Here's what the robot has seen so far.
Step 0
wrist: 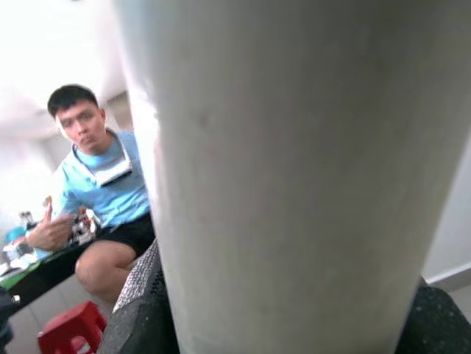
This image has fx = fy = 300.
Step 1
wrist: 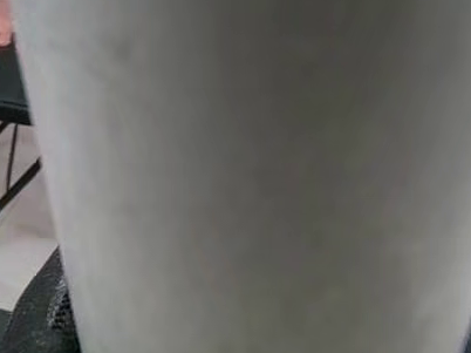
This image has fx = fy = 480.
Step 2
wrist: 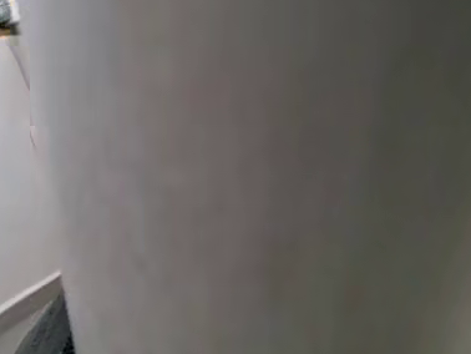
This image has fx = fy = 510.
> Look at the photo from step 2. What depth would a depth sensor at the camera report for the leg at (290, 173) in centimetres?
roughly 4.8 cm
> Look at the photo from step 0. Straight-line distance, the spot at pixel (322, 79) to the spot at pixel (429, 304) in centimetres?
roughly 5.6 cm
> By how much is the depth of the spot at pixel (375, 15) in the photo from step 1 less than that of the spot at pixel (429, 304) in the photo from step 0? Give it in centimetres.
2.2 cm
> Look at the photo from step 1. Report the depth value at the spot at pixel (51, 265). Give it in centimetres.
roughly 7.5 cm
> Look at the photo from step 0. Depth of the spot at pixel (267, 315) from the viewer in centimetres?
roughly 5.8 cm
